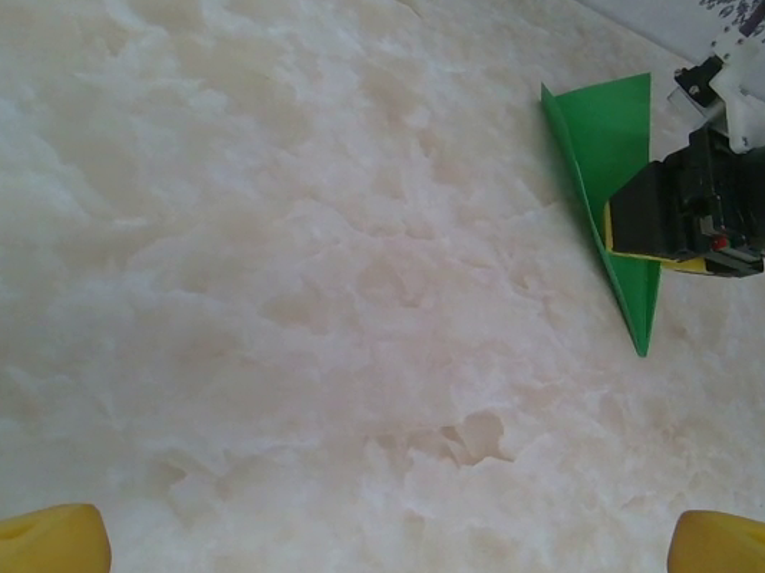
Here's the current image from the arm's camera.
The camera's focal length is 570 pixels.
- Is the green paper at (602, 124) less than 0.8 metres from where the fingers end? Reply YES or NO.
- YES
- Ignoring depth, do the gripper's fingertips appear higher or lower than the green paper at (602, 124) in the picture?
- lower
